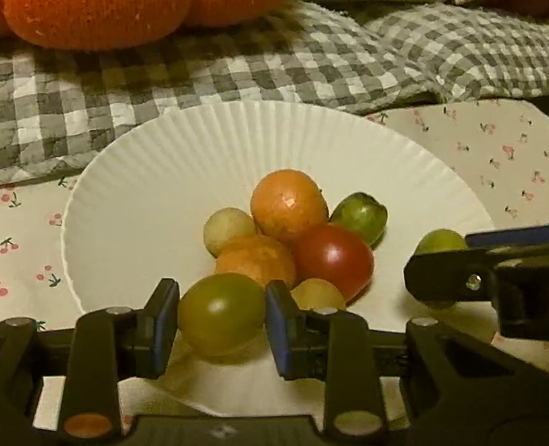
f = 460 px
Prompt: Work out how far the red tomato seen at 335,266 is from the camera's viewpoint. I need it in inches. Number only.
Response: 7.9

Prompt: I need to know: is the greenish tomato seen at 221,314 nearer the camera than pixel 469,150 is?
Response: yep

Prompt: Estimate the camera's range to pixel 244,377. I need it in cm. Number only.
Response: 16.0

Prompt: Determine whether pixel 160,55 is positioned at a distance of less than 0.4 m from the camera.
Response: yep

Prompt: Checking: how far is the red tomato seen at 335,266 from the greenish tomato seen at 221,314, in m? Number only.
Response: 0.072

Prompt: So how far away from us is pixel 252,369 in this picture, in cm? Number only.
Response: 16.7

